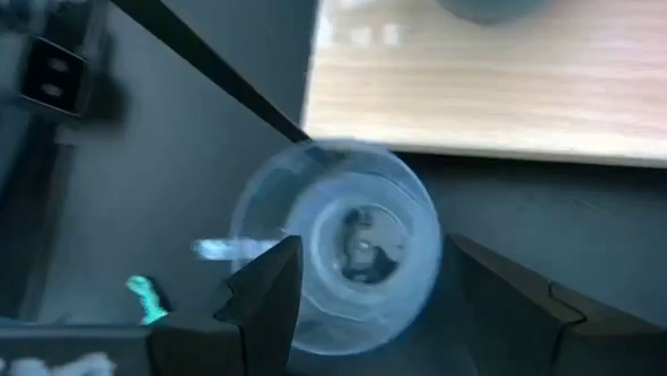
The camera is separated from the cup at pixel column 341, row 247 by 19.6 cm.
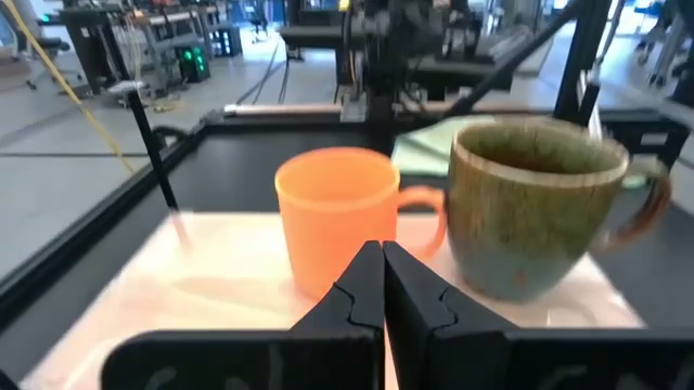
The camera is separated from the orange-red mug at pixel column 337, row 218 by 19.7 cm.
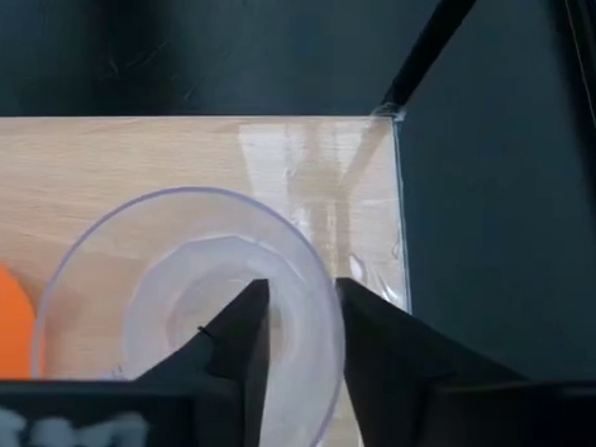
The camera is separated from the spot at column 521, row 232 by 23.5 cm.
